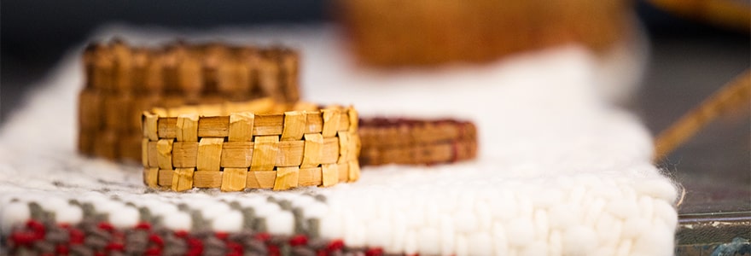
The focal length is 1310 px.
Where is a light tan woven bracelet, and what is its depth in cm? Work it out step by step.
Pixel: (248, 147)
Edge pixels: (142, 148), (359, 147)
Span in the image = √((359 - 142)² + (148 - 147)²) = 217 px
Physical span ≈ 6.1 cm
Distance from the camera = focal length · physical span / span in the image = 1310 · 6.1 / 217 = 36.8 cm
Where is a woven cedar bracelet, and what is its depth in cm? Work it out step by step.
Pixel: (171, 86)
Edge pixels: (78, 107), (297, 59)
Span in the image = √((297 - 78)² + (107 - 59)²) = 224 px
Physical span ≈ 7.7 cm
Distance from the camera = focal length · physical span / span in the image = 1310 · 7.7 / 224 = 45.0 cm
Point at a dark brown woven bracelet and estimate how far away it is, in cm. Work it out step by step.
Pixel: (416, 141)
Edge pixels: (361, 141), (476, 141)
Span in the image = 476 - 361 = 115 px
Physical span ≈ 3.8 cm
Distance from the camera = focal length · physical span / span in the image = 1310 · 3.8 / 115 = 43.3 cm
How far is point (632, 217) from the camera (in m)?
0.357
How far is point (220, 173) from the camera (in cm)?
37.0
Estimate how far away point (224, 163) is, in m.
0.370
